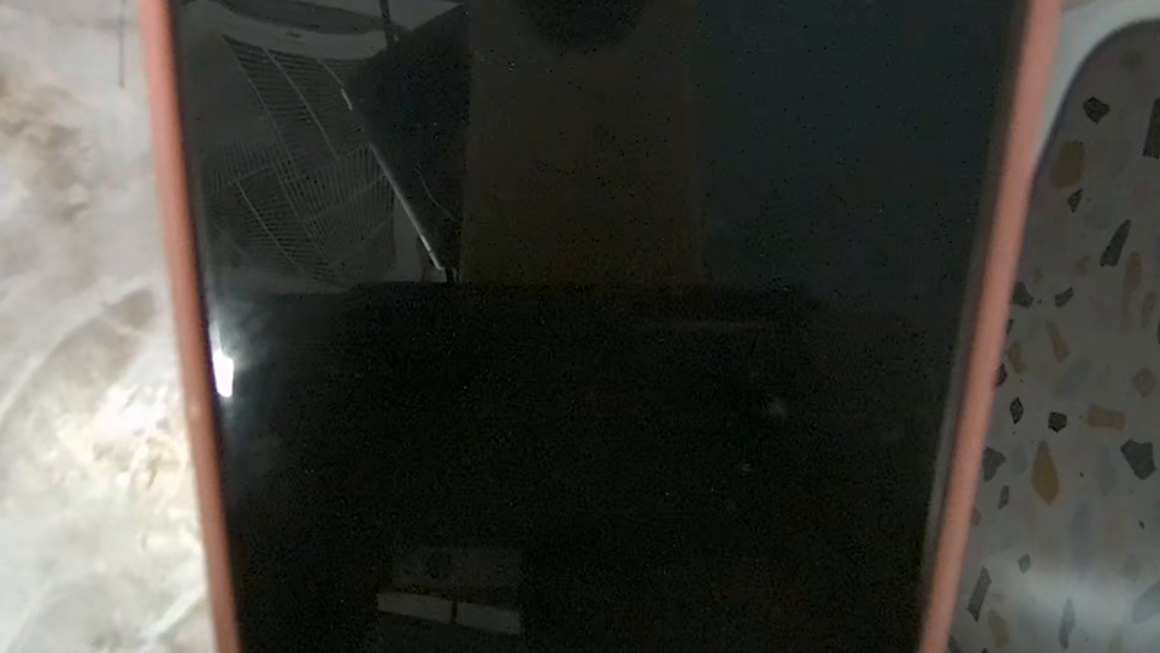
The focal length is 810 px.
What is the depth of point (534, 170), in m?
0.073
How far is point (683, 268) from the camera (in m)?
0.075
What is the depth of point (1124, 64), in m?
0.099
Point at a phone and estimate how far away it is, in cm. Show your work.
Location: (599, 53)
Edge pixels: (183, 370), (993, 365)
Size in the image = sqrt((993 - 183)^2 + (370 - 365)^2) = 810 px
Real size: about 7.6 cm
Depth = focal length * real size / size in the image = 810 * 7.6 / 810 = 7.6 cm
